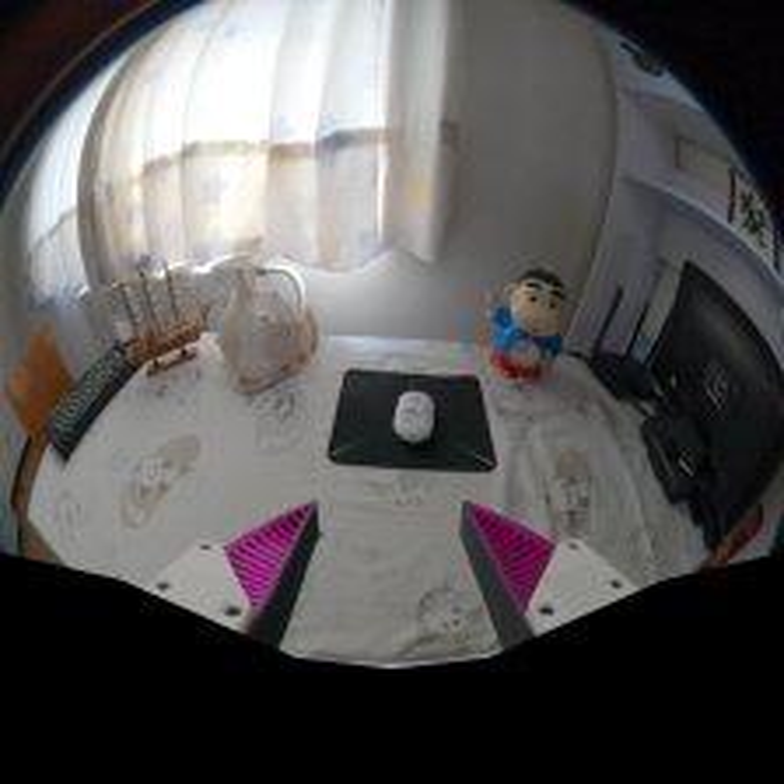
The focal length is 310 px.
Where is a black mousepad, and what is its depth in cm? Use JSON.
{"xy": [362, 435], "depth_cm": 45.6}
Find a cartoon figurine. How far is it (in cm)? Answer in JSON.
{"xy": [530, 341], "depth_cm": 52.3}
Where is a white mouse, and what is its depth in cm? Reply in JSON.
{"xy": [414, 411], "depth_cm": 46.0}
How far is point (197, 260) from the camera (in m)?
0.617
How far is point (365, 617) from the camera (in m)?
0.268
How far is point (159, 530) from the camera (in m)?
0.286
